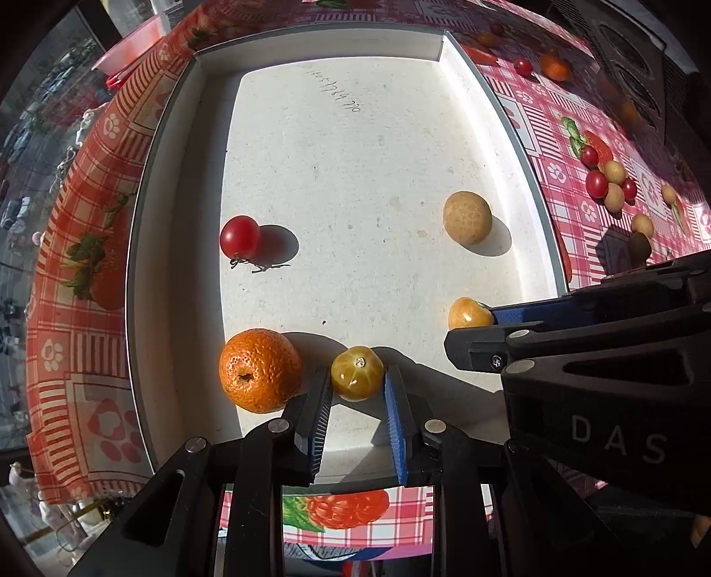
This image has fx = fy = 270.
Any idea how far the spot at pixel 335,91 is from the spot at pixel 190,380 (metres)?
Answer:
0.204 m
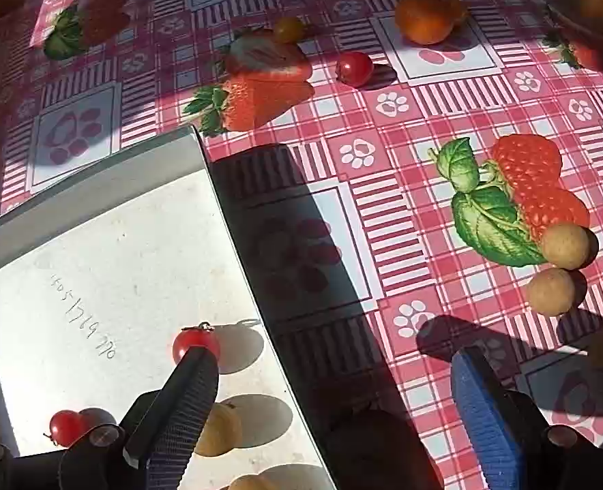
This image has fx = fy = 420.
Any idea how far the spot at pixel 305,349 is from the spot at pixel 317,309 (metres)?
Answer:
0.020 m
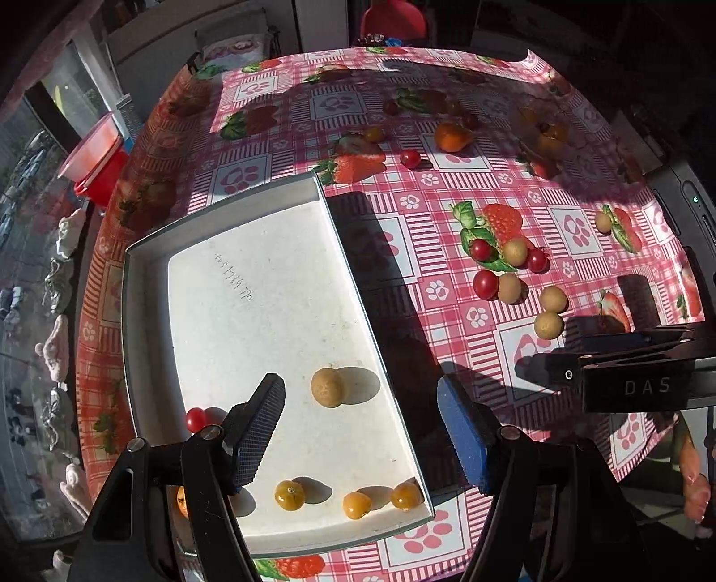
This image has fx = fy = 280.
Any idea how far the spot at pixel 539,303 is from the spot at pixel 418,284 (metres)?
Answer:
0.120 m
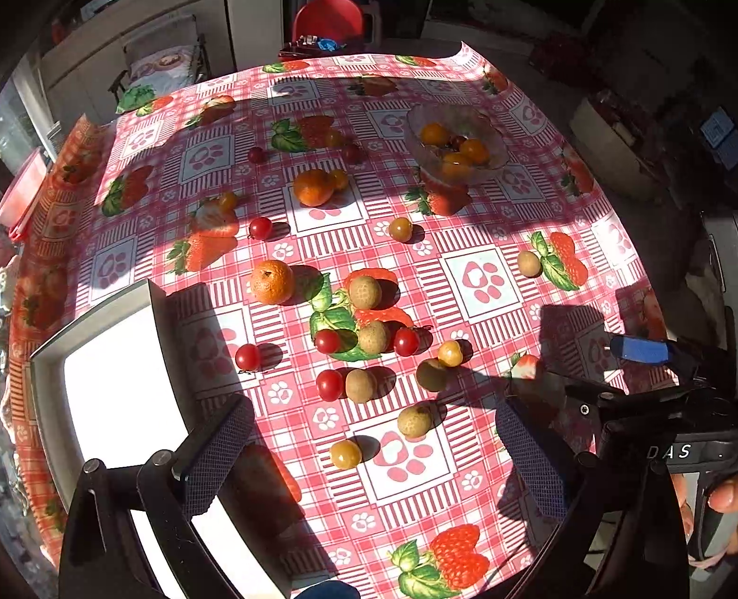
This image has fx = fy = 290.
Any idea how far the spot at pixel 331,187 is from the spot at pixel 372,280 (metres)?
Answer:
0.104 m
